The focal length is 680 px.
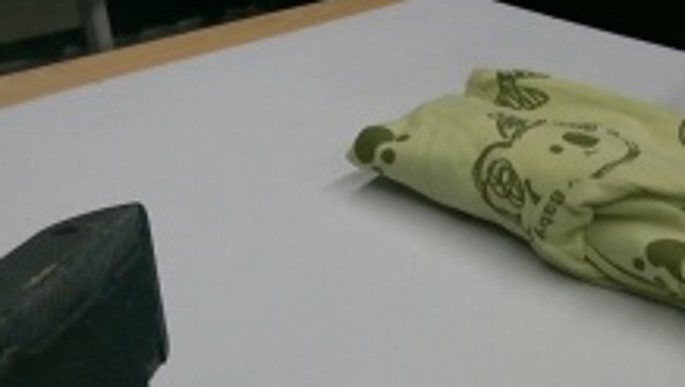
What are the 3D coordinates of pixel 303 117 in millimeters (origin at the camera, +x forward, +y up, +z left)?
(430, 45, 22)

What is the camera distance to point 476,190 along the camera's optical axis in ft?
1.017

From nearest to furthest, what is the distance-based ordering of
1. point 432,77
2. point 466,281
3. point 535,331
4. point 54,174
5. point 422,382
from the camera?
point 422,382
point 535,331
point 466,281
point 54,174
point 432,77

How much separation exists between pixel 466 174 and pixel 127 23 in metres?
1.877

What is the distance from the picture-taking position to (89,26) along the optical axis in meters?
1.862

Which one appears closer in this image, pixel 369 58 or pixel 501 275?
pixel 501 275

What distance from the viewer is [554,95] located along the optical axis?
375 millimetres

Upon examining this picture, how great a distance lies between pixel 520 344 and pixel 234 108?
0.257 m

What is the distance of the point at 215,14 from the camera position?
2198 millimetres

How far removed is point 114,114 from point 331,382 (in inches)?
10.25

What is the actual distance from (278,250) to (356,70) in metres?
0.237

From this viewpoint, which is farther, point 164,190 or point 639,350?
point 164,190

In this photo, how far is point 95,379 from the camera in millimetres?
77

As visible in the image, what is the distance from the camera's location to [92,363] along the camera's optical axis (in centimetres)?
7.7

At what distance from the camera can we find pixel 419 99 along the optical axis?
0.459 meters

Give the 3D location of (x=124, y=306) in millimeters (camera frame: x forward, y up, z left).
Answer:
(83, -13, 25)

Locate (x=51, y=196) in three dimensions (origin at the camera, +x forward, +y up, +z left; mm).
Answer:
(345, -3, 136)

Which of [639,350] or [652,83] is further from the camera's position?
[652,83]

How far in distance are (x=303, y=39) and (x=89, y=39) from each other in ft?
4.803

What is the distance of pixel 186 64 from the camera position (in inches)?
20.18

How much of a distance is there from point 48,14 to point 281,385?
70.60 inches

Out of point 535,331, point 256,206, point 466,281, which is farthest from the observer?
point 256,206

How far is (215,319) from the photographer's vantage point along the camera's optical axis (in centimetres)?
26.4
